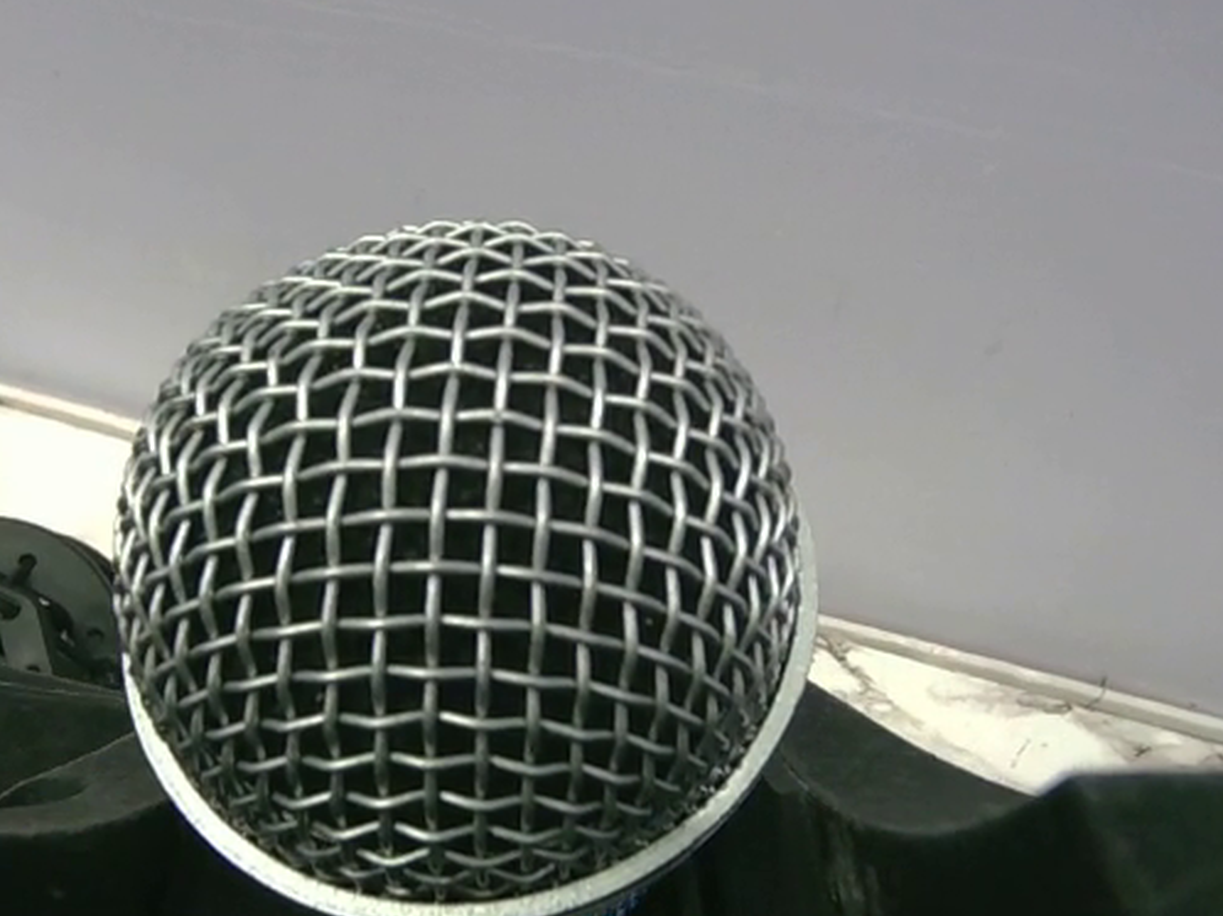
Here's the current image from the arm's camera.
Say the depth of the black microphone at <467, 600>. 6.3 centimeters
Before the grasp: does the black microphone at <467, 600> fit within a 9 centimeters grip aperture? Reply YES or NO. YES
